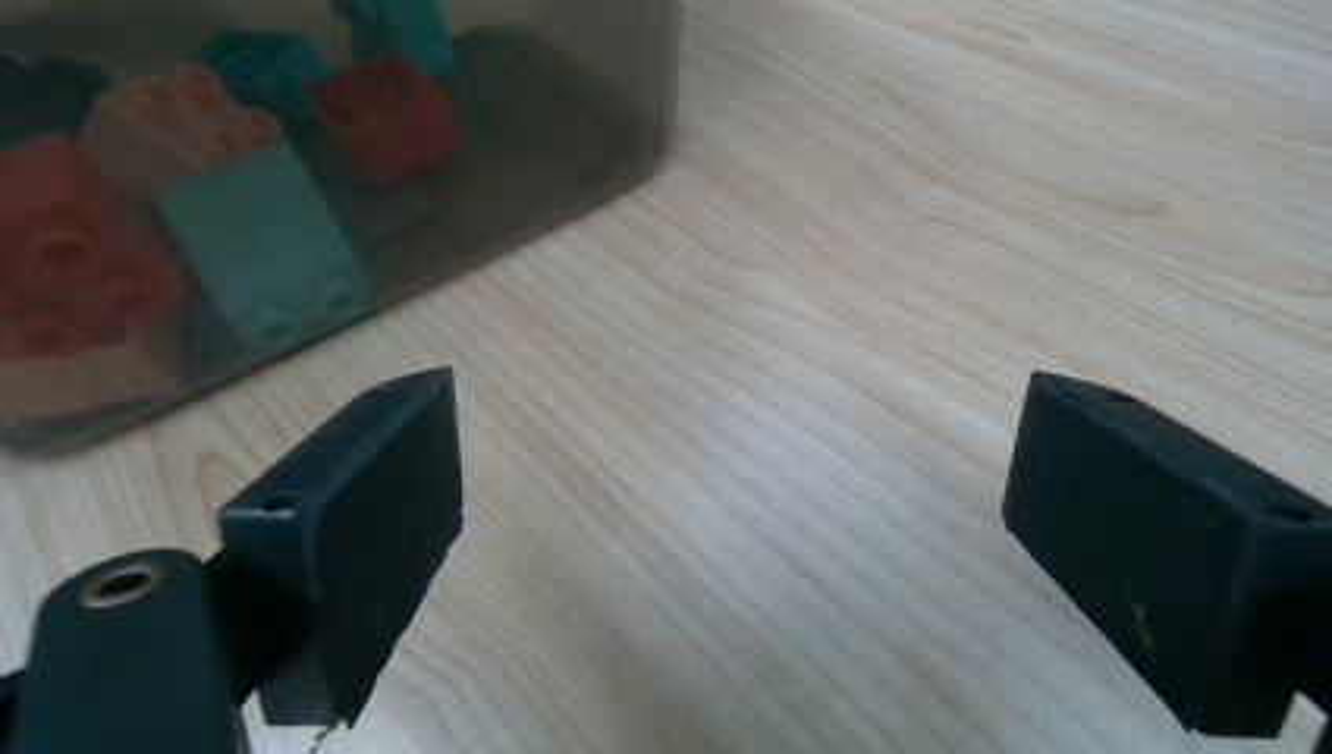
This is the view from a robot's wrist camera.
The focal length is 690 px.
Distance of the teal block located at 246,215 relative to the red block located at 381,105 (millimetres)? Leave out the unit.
37
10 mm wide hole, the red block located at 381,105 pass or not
No.
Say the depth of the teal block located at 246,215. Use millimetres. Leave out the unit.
143
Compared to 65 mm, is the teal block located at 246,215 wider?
No.
